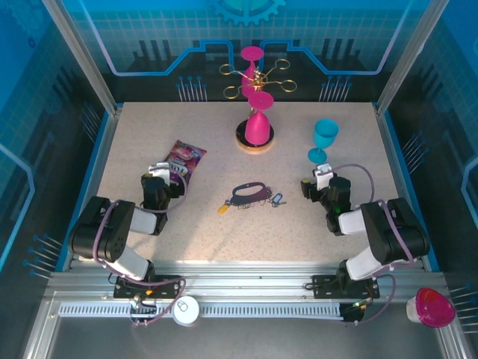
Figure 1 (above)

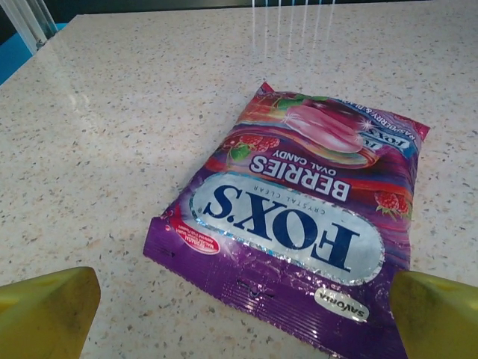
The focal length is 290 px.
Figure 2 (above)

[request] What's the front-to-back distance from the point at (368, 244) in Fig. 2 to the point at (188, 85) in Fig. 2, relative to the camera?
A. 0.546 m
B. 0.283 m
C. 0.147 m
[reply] C
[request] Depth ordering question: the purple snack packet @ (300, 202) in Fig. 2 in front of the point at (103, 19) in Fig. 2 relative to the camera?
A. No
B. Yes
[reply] B
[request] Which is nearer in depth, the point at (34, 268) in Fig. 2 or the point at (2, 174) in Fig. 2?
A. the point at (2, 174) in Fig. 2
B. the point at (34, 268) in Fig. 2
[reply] B
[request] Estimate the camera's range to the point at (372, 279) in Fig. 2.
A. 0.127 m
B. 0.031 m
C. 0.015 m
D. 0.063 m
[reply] A
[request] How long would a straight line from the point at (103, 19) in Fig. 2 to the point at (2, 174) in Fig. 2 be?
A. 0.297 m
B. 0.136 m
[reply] A
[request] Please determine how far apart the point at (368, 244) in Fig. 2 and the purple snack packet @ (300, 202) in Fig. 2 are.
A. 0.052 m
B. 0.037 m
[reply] B
